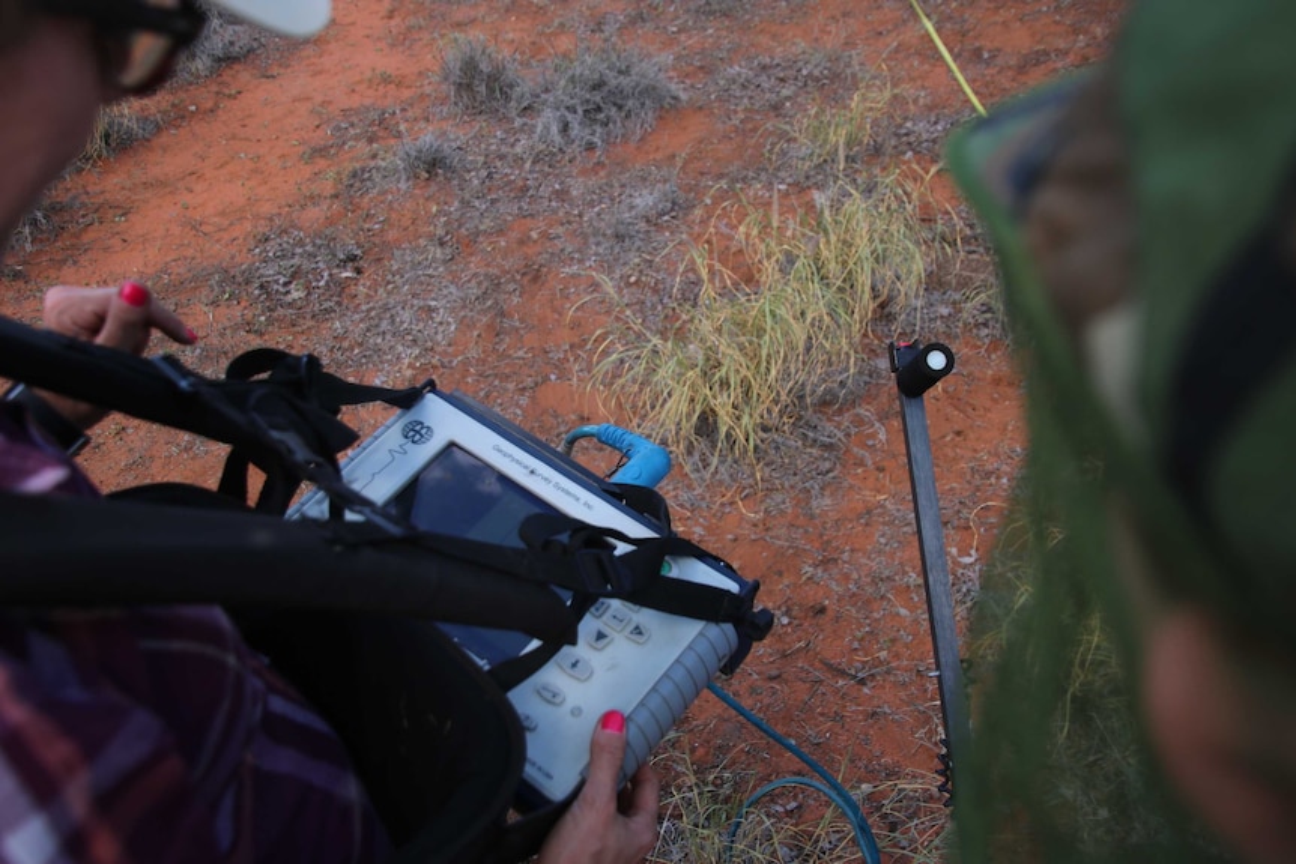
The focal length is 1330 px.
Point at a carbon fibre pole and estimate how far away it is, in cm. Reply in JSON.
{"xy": [931, 537], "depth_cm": 152.7}
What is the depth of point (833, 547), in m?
2.776
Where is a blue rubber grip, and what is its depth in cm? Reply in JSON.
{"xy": [633, 451], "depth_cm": 186.8}
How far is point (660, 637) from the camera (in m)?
1.503
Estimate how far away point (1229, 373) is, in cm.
73.4
